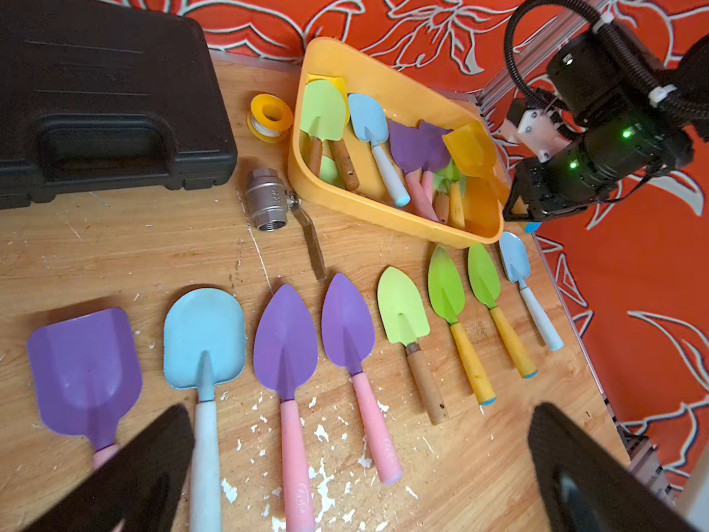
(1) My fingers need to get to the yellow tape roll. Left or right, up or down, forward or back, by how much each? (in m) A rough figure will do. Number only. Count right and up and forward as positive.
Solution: -0.12, 0.00, 0.40
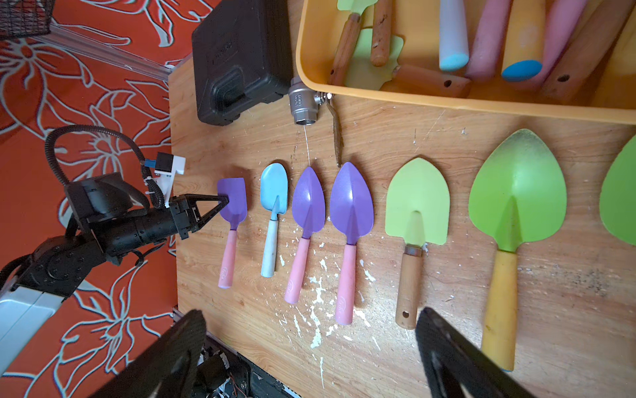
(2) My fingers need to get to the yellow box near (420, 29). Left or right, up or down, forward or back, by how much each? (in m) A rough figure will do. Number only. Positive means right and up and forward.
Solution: 0.13, 0.13, 0.26
